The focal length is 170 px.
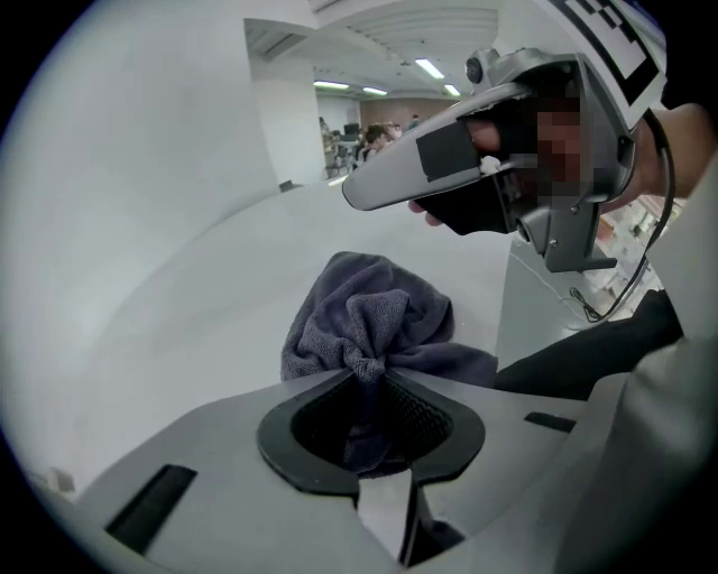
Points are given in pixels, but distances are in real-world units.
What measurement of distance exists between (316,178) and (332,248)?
409.0 cm

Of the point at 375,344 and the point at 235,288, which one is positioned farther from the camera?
the point at 235,288

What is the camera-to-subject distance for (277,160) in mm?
2512

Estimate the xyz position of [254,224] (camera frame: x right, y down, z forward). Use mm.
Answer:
(-220, -122, 297)

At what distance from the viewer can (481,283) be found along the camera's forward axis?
0.184 m

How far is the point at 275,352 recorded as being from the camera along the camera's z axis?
0.140m

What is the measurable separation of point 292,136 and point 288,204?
3571mm

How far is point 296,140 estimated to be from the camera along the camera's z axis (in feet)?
8.406

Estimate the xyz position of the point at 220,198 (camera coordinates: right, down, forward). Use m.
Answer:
(-0.335, -0.203, 0.302)

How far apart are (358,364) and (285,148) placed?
3.825 m

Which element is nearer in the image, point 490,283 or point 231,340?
point 231,340

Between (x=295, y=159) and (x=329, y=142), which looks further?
(x=329, y=142)

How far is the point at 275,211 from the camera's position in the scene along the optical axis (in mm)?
328

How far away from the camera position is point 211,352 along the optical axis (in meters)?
0.134

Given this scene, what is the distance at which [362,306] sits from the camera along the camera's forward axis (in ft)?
0.383

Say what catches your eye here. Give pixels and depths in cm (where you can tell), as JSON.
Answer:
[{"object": "tabletop", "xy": [168, 325]}, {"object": "cloth", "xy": [370, 308], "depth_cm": 11.6}]

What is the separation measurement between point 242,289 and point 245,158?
357 millimetres

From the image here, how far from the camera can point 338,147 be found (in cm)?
337.2
